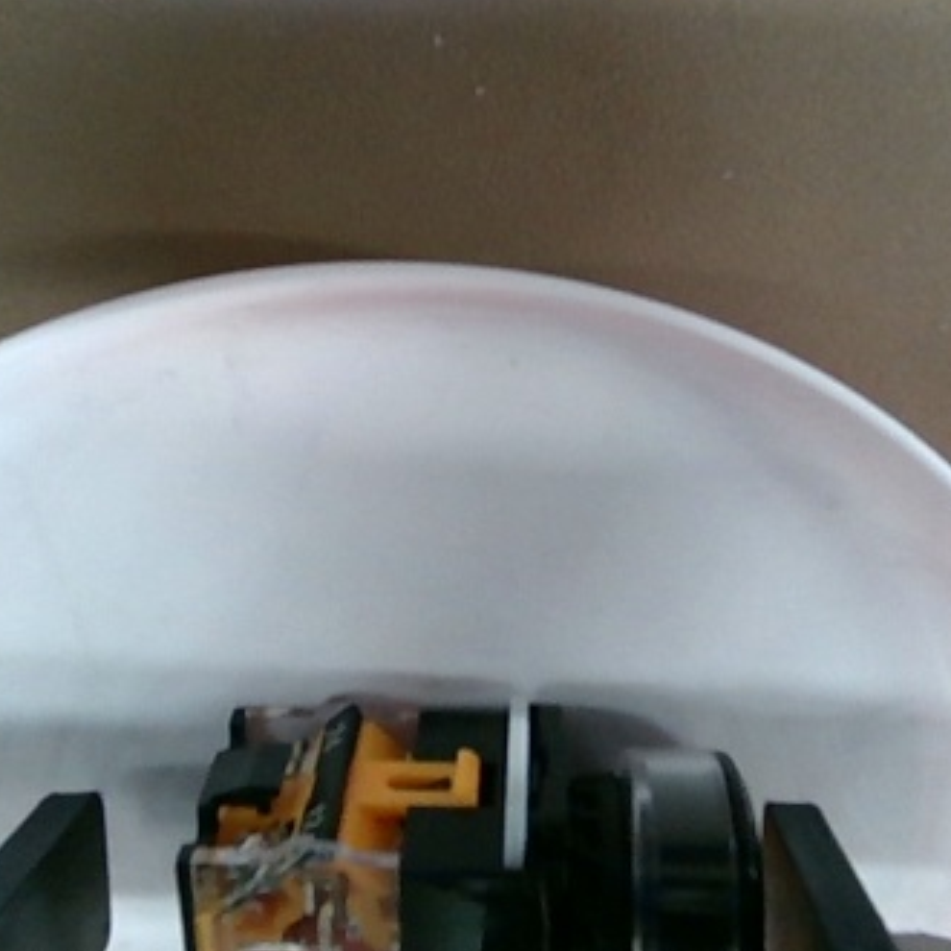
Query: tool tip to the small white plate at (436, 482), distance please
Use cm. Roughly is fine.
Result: 6 centimetres.
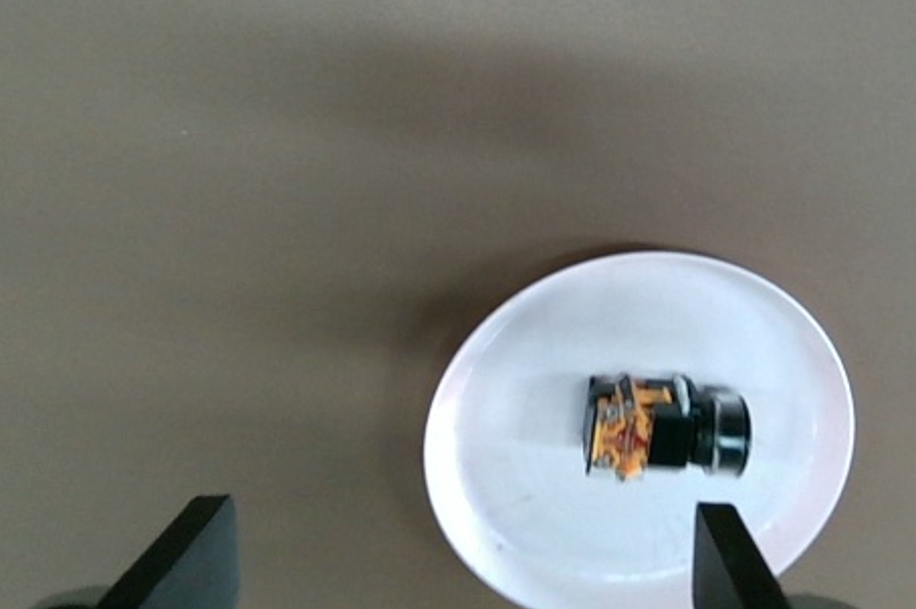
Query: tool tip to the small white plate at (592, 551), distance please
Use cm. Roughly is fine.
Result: 23 centimetres.
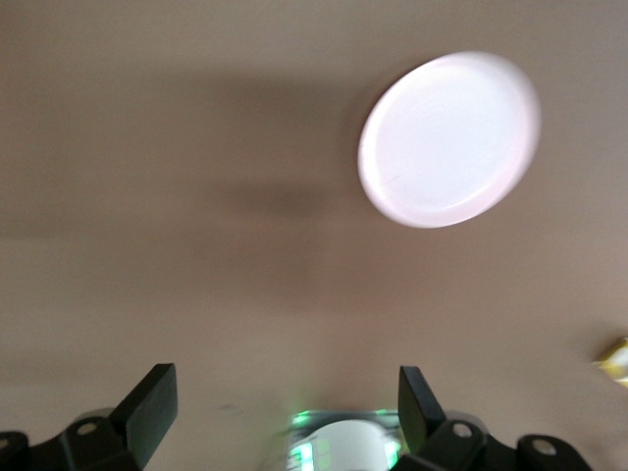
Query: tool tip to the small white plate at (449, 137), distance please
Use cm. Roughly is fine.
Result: 34 centimetres.
